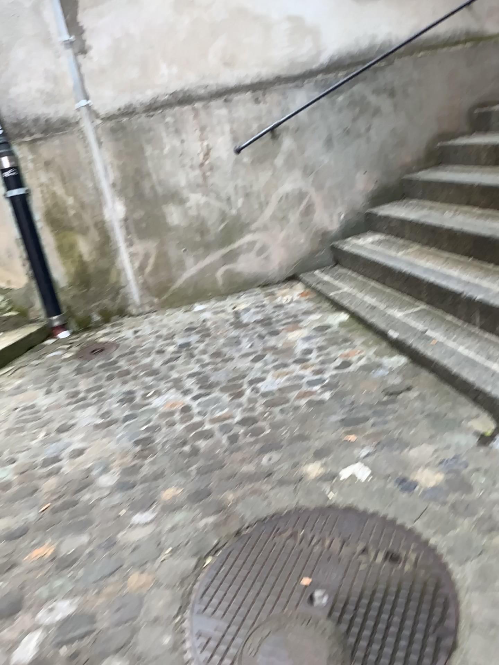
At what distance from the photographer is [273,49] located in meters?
3.70

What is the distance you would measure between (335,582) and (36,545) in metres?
1.02

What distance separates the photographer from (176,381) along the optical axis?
9.01ft

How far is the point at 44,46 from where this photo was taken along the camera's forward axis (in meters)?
3.47

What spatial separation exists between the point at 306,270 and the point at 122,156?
1483 mm

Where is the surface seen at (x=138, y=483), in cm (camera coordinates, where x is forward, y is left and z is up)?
(205, 41, -58)

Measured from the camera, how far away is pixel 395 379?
2387 mm

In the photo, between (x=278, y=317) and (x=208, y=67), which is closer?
(x=278, y=317)

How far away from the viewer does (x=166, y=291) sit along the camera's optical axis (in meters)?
3.91

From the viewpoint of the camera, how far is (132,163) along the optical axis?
12.1 feet

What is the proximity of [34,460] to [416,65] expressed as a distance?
11.4ft

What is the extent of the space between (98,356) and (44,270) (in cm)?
91

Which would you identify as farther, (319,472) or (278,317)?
(278,317)

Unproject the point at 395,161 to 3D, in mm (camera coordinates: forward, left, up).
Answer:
(3984, -1056, 1182)

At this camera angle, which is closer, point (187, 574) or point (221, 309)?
point (187, 574)

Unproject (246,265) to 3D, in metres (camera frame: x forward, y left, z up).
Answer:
(3.97, 0.01, 0.43)

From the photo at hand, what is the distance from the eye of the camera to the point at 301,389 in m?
2.45

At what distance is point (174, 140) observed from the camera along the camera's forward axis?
3.71 m

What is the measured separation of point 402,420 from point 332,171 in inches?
91.8

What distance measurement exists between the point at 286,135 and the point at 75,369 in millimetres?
2103

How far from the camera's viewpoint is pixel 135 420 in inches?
97.3

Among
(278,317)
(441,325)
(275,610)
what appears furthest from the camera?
(278,317)

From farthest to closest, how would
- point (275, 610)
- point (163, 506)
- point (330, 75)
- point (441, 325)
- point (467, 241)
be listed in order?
point (330, 75)
point (467, 241)
point (441, 325)
point (163, 506)
point (275, 610)
